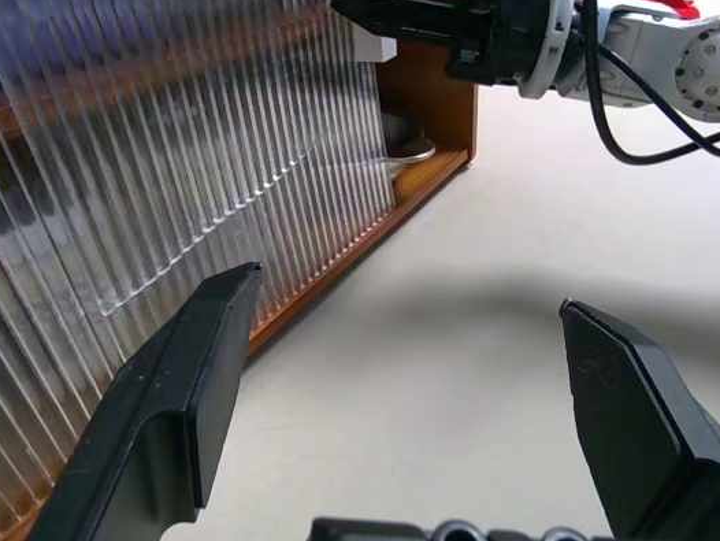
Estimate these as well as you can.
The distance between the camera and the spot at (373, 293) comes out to 0.360 m.
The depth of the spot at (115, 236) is 0.220 m.
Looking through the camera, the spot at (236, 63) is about 0.247 m away.
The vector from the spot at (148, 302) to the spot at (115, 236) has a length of 0.036 m.
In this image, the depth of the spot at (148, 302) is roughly 0.242 m.
